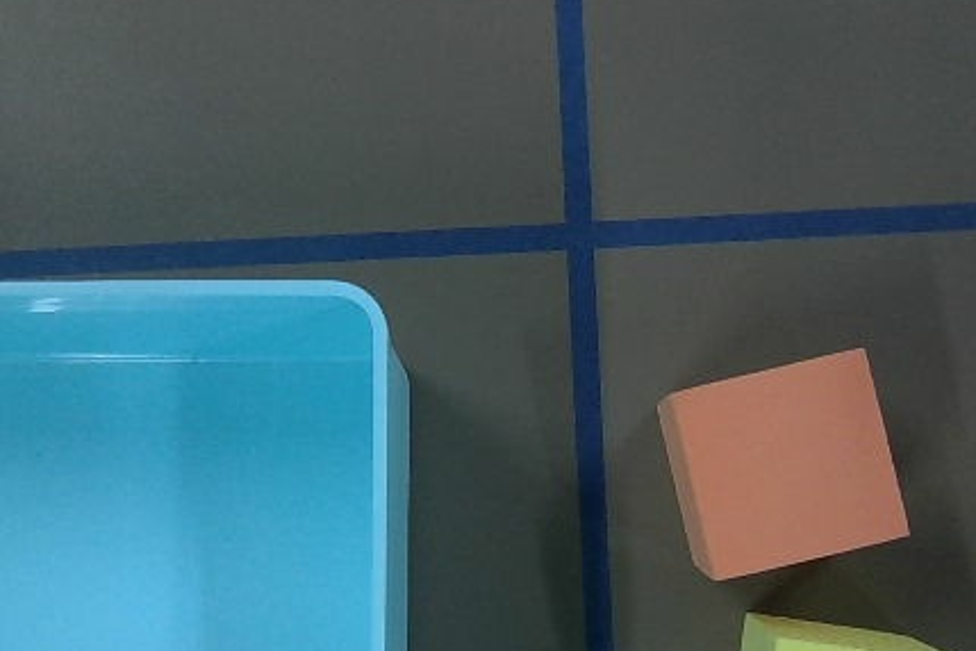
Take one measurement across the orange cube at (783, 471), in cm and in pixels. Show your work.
Real size: about 6.1 cm
Edge pixels: (759, 371), (805, 562)
Apparent size = sqrt((805 - 759)^2 + (562 - 371)^2) = 196 px
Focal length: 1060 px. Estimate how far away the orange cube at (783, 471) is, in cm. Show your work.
Depth = focal length * real size / apparent size = 1060 * 6.1 / 196 = 33.0 cm
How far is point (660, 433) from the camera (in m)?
0.39
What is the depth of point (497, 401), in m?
0.39
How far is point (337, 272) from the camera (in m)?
0.40
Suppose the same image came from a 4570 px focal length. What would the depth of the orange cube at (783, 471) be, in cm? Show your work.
Depth = focal length * real size / apparent size = 4570 * 6.1 / 196 = 142.2 cm
